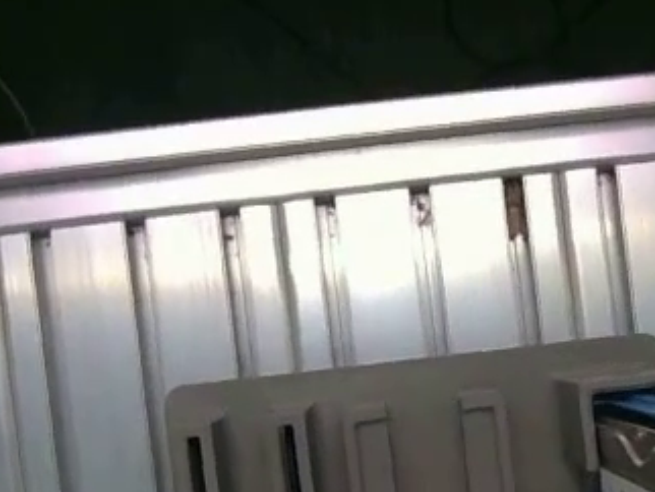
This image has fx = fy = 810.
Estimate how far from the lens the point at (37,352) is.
347 mm.

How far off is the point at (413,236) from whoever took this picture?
344 mm.

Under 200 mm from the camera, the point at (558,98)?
No.

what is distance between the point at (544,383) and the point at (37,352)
211 mm.

